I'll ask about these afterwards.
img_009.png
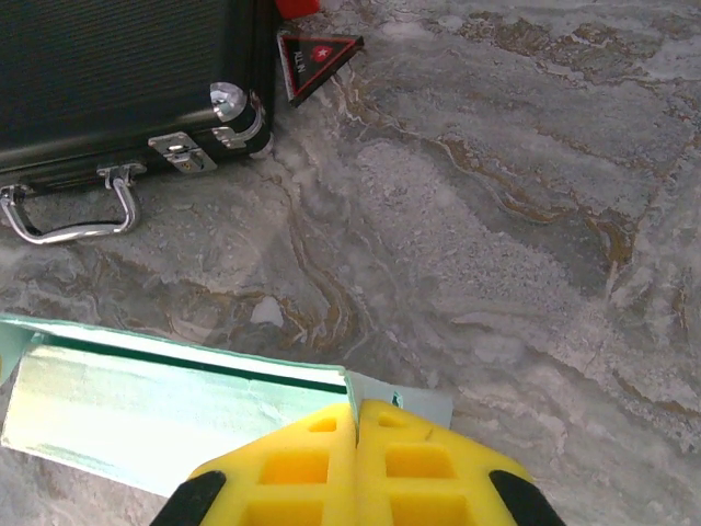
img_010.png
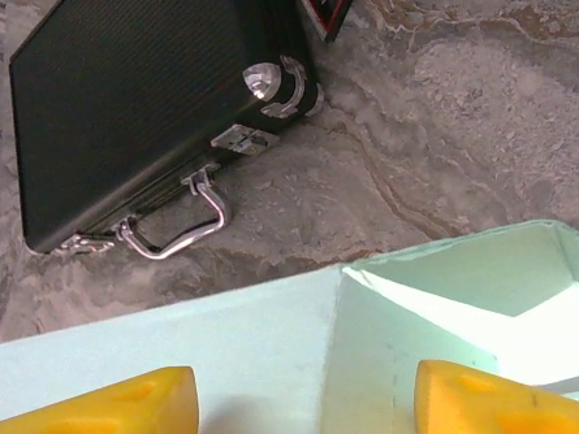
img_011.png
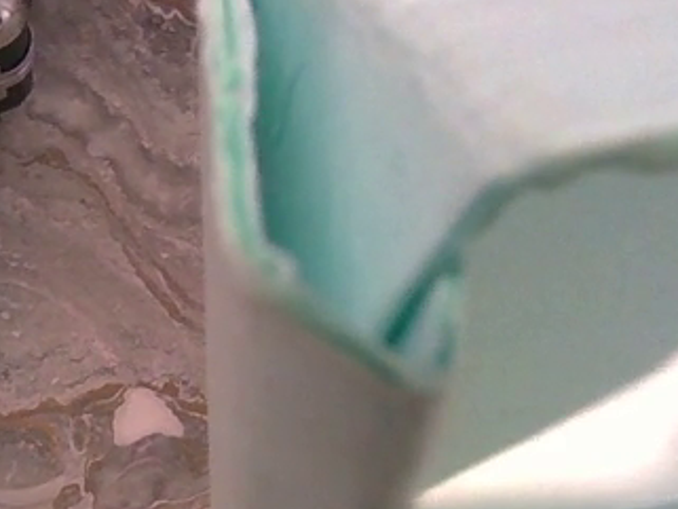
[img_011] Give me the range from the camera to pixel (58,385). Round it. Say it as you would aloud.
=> twenty-five centimetres
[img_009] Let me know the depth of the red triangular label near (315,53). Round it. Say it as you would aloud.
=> thirty-one centimetres
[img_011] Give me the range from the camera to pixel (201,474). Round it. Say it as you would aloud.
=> twenty-five centimetres
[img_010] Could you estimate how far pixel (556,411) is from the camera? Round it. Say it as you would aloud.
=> seven centimetres
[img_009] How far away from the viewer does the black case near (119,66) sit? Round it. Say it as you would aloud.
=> twenty-seven centimetres
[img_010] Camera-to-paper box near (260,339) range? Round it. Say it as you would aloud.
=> eleven centimetres
